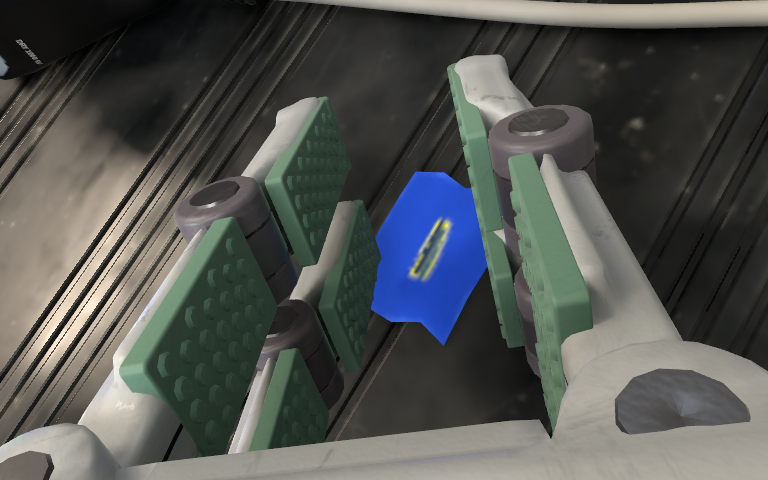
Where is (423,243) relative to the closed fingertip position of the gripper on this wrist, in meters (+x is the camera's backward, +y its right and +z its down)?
(-0.041, 0.006, 0.010)

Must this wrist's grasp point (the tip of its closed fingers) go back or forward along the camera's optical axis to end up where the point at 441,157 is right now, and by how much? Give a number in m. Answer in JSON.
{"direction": "forward", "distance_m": 0.050}

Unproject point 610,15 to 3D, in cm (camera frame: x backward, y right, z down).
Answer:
(-17.0, 7.2, -7.1)

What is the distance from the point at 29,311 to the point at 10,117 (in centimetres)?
9.3

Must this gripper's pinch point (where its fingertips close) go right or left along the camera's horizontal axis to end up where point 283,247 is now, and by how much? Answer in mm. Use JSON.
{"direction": "left", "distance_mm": 25}

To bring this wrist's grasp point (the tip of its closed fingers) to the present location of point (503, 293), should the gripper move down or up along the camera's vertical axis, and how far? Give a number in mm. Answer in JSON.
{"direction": "down", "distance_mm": 19}

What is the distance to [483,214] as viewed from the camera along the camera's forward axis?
0.319ft

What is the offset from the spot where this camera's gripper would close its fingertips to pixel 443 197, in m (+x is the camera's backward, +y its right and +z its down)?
(-0.045, 0.013, -0.005)

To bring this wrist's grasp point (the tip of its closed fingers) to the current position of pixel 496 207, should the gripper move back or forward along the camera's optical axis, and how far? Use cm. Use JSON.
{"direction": "back", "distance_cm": 3.2}

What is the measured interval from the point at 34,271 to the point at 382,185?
0.460ft

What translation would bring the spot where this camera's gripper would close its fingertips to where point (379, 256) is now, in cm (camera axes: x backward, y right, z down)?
(-2.7, -0.7, 1.4)

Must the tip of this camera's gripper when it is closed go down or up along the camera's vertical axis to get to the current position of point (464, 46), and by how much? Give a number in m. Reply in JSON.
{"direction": "up", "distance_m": 0.059}

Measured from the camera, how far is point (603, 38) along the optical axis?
0.18 m

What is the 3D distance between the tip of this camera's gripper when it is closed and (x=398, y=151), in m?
0.06

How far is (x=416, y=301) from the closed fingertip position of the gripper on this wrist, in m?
0.05

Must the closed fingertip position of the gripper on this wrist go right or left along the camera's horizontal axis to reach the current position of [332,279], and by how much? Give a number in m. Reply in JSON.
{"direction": "left", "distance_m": 0.017}

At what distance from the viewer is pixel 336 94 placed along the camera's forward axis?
7.74 inches

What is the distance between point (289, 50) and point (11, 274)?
0.457 feet

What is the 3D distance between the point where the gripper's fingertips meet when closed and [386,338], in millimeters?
55

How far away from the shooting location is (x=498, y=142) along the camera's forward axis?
82 mm
